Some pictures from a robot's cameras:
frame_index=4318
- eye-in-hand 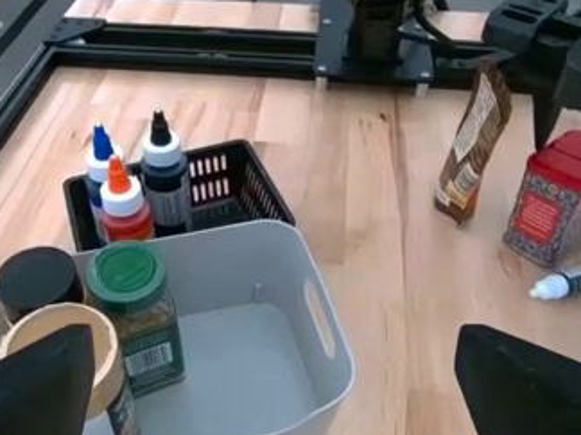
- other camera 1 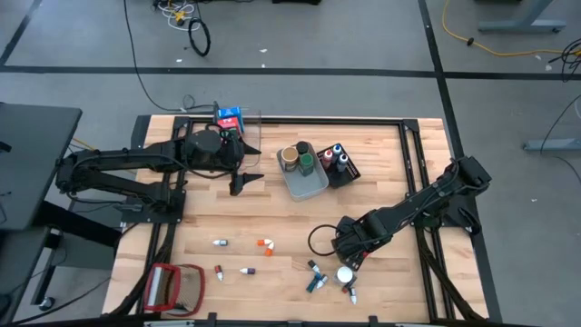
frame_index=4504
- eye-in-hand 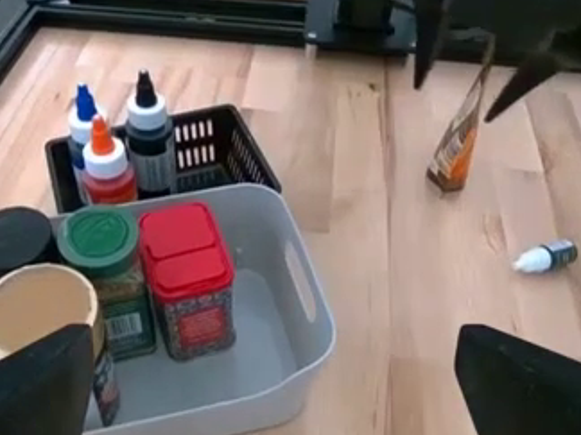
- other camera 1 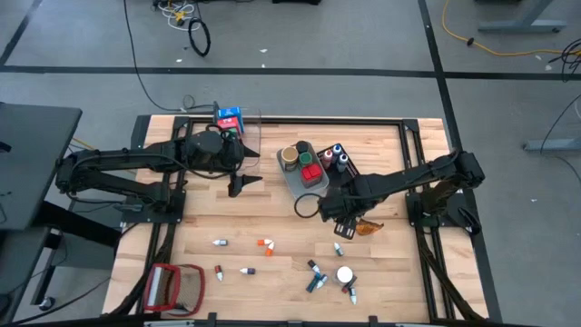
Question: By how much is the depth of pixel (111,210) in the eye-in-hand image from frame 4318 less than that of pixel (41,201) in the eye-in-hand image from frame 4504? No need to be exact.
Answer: 9 centimetres

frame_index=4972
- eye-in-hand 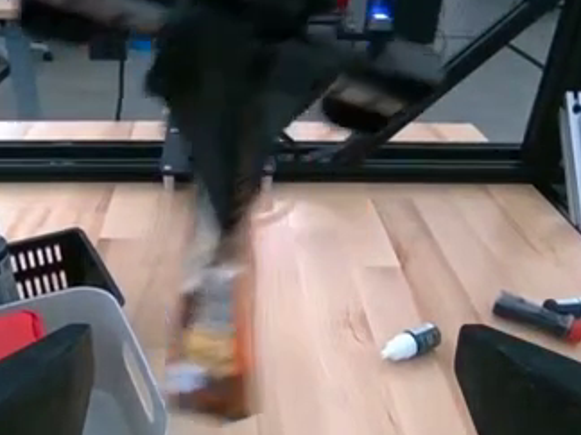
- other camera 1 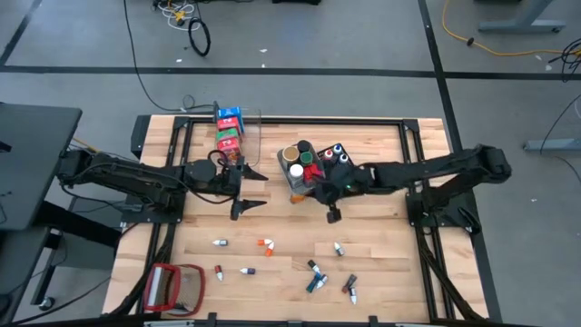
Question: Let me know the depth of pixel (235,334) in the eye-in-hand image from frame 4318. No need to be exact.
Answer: approx. 41 centimetres

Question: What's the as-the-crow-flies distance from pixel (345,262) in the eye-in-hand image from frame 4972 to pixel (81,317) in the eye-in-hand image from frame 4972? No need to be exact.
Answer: approx. 26 centimetres

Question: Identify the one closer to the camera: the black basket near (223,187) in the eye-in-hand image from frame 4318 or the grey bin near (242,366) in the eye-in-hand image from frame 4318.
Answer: the grey bin

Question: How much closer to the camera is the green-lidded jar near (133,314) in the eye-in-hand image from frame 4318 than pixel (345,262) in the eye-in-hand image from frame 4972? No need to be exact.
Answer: 22 centimetres

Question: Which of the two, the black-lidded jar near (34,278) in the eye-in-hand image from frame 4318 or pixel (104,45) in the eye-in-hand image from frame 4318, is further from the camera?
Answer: pixel (104,45) in the eye-in-hand image from frame 4318

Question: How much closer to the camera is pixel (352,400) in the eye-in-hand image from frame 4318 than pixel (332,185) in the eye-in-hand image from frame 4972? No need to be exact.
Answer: 28 centimetres

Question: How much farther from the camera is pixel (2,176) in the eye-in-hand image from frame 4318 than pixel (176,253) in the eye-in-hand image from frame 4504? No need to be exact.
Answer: 19 centimetres

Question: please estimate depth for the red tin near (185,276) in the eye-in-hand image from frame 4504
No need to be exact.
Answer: approx. 32 centimetres

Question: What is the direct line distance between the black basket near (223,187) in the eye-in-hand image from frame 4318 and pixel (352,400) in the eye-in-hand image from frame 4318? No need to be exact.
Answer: approx. 21 centimetres

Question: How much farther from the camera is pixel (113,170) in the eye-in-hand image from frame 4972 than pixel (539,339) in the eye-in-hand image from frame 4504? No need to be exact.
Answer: 22 centimetres

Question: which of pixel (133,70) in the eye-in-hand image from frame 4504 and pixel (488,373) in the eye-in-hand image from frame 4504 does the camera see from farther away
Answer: pixel (133,70) in the eye-in-hand image from frame 4504

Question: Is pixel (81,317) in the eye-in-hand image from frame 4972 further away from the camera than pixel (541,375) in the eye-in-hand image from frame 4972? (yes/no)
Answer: yes

